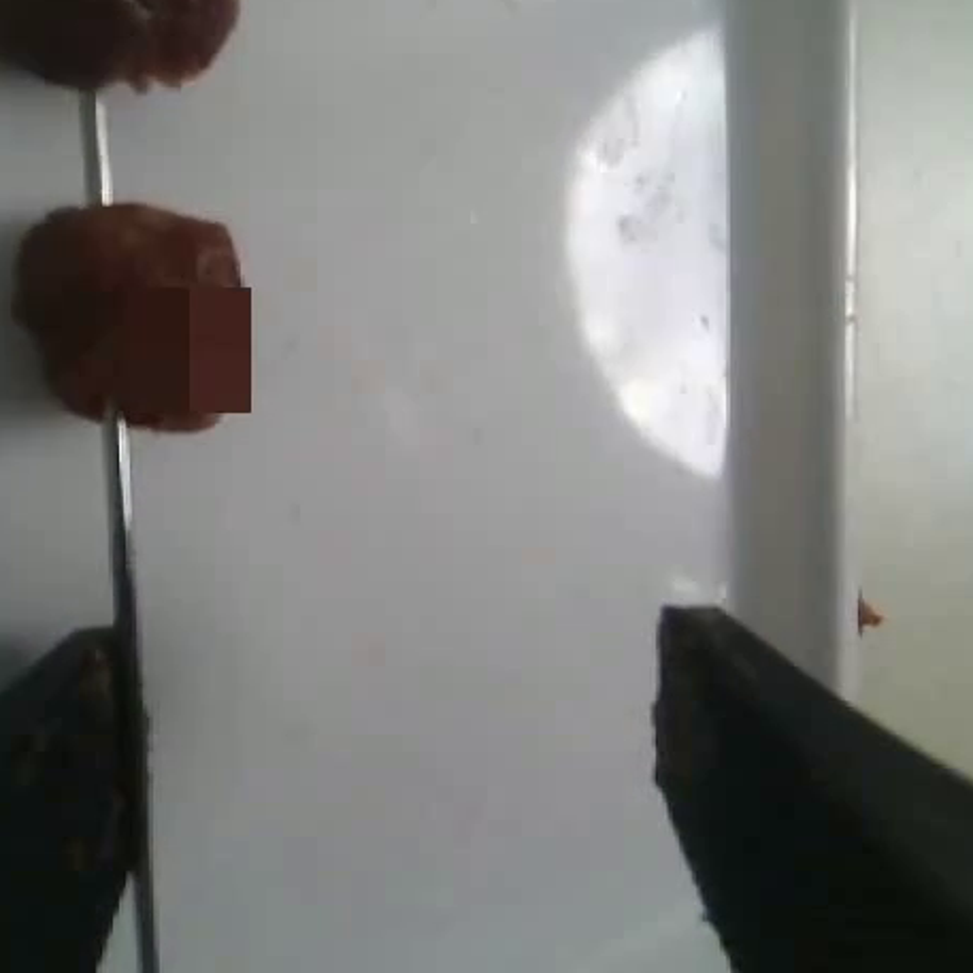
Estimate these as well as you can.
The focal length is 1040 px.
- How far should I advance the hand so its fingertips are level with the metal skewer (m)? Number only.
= 0.023
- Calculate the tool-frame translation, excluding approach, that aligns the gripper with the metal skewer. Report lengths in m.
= left: 0.034, up: 0.062
